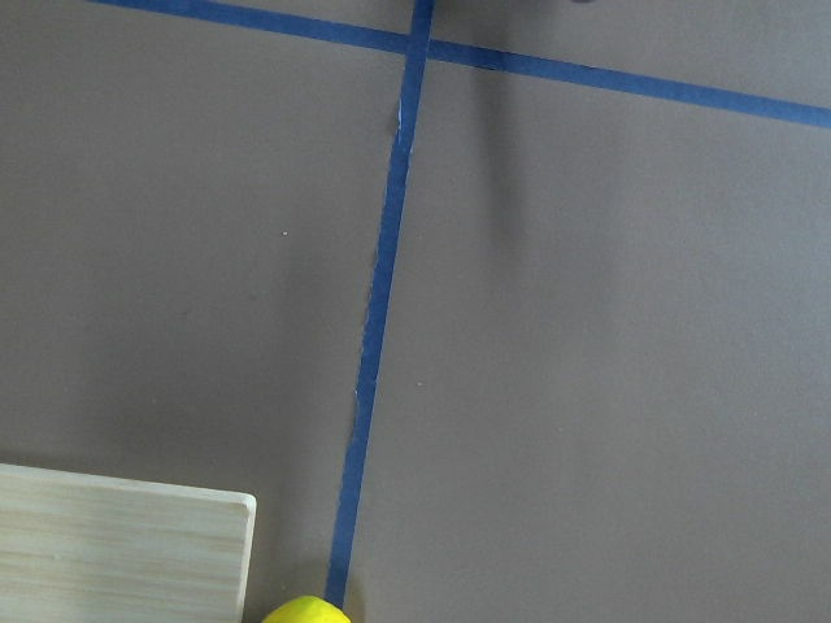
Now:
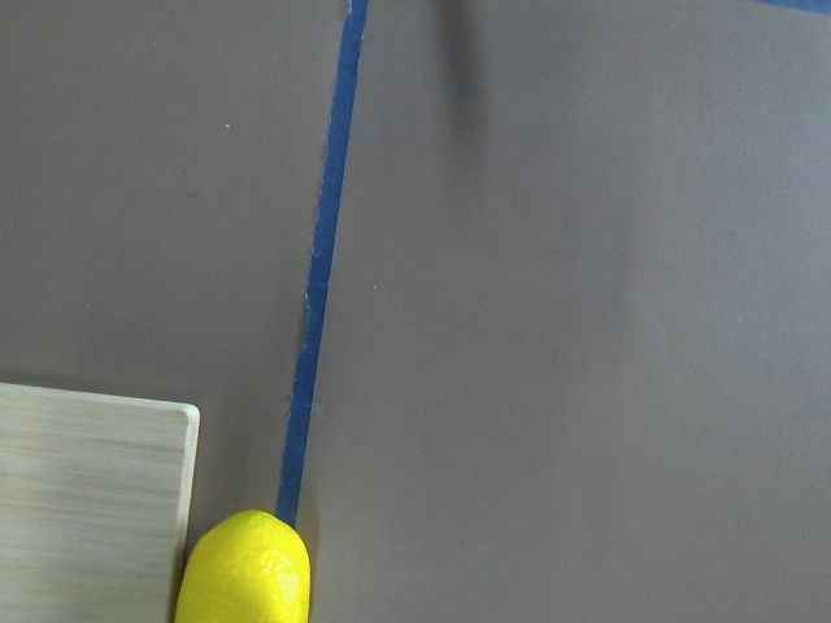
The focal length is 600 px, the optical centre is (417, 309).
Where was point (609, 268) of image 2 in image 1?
[636, 366]
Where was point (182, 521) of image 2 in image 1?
[240, 605]
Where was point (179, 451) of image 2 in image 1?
[241, 540]
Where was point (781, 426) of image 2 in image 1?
[791, 513]
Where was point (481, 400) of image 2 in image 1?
[516, 489]
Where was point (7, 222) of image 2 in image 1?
[78, 322]
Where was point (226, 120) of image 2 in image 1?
[283, 227]
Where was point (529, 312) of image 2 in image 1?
[561, 407]
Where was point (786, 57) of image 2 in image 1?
[802, 171]
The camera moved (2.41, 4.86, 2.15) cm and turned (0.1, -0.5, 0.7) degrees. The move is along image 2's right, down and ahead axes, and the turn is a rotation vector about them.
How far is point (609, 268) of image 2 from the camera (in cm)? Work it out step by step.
Match in image 1: (636, 366)
Lens distortion: small
With the camera's turn undone = (636, 366) rotated by (-0.1, 0.5, -0.7) degrees = (643, 365)
Parallax in y = 365 − 268 = 97 px
Pixels from centre = 365 − 309 = 56 px
Depth = (focal length × move down − pixels from centre × move ahead) ÷ parallax = (600 × 4.86 − 56 × 2.15) ÷ 97 = (2916 − 120.4) ÷ 97 = 2795.6 ÷ 97 = 28.8 cm
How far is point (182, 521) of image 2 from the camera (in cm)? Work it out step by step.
Match in image 1: (240, 605)
Lens distortion: small
With the camera's turn undone = (240, 605) rotated by (-0.1, 0.5, -0.7) degrees = (249, 608)
Parallax in y = 608 − 521 = 87 px
Pixels from centre = 608 − 309 = 299 px
Depth = (focal length × move down − pixels from centre × move ahead) ÷ parallax = (600 × 4.86 − 299 × 2.15) ÷ 87 = (2916 − 642.85) ÷ 87 = 2273.15 ÷ 87 = 26.1 cm
